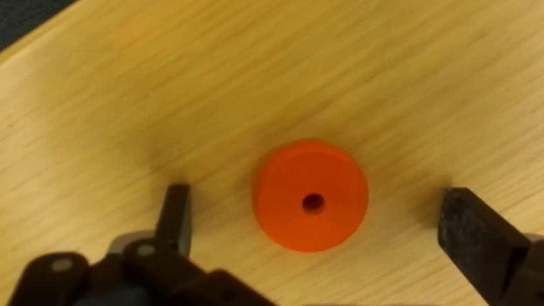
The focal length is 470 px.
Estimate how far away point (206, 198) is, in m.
0.158
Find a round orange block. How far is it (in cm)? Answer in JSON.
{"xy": [310, 189], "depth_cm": 14.9}
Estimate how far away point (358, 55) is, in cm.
14.5
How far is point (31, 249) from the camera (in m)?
0.161
